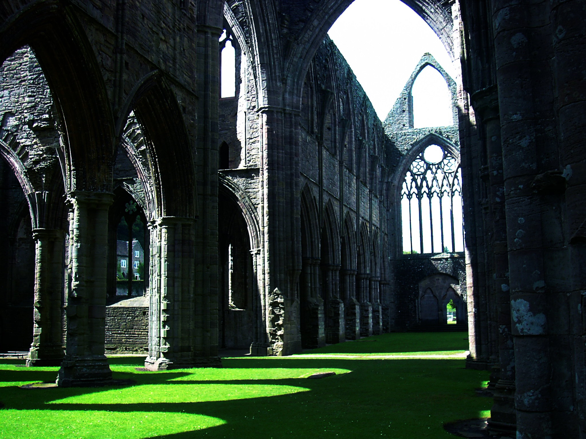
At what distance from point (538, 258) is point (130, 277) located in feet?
59.2

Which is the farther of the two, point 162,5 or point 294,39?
point 294,39

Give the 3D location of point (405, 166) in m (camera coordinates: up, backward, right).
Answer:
(2.97, -33.72, 6.24)

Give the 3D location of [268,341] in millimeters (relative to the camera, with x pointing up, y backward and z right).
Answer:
(-3310, -16484, -665)

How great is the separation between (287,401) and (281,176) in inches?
413

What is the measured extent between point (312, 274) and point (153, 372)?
9.53 m

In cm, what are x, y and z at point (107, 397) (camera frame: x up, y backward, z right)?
(-224, -761, -233)

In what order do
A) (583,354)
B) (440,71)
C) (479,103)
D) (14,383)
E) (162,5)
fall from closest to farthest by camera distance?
(583,354) < (479,103) < (14,383) < (162,5) < (440,71)

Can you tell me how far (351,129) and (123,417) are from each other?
21925 millimetres

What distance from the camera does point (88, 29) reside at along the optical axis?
9156 mm

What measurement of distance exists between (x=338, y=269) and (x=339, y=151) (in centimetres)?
480

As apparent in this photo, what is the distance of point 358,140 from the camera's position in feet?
92.7

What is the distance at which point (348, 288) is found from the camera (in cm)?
2517

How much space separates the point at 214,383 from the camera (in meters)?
9.06

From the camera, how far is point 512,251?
3.61 m

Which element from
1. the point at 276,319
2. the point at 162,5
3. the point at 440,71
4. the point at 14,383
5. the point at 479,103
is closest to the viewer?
the point at 479,103

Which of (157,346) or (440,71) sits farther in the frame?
(440,71)

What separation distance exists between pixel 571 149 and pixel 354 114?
2423cm

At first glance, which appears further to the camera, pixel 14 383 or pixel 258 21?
pixel 258 21

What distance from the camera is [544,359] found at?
3.43m

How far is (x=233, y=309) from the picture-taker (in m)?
20.2

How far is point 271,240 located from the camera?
16.8 metres

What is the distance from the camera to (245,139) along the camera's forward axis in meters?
18.3
